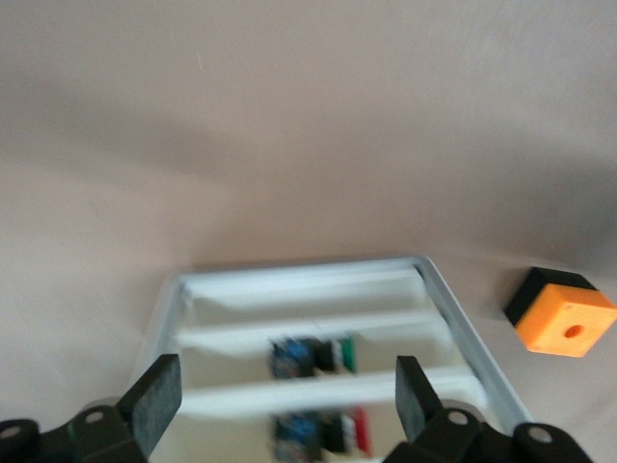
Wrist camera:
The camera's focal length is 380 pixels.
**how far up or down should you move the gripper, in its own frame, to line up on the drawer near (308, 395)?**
7.5 cm down

